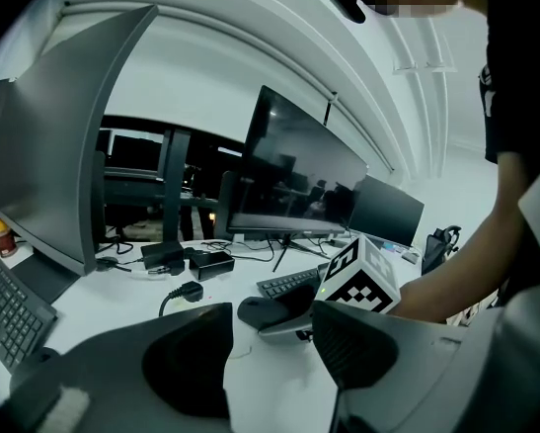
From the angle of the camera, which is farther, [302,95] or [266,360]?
[302,95]

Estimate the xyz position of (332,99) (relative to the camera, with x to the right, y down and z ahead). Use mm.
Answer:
(445, -871, 905)

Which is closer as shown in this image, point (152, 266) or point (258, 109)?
point (152, 266)

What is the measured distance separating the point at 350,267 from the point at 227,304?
4.43 inches

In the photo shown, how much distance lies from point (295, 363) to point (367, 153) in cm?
183.2

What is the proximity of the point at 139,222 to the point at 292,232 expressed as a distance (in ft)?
2.600

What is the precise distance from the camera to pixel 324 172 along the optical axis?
1.599ft

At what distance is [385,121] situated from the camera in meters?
1.057

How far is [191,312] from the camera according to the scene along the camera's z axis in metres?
0.067

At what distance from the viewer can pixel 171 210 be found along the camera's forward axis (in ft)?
2.179

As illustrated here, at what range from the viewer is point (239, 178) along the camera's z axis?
34.2 centimetres

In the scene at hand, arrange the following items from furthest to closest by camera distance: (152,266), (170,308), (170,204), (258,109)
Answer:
(170,204), (258,109), (152,266), (170,308)

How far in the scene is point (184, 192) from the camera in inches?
29.43

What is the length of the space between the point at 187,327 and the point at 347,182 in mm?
674

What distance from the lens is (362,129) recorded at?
3.873 feet

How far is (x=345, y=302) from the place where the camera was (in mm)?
122

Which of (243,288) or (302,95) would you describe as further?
(302,95)

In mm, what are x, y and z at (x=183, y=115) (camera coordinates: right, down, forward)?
(-381, -452, 546)

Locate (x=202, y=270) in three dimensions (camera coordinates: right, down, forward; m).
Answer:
(-0.130, 0.102, 0.262)

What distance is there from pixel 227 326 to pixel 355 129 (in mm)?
1618

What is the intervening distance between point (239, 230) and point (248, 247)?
0.569ft

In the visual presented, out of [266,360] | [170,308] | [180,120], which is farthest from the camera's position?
[180,120]

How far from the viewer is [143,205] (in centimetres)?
61.8
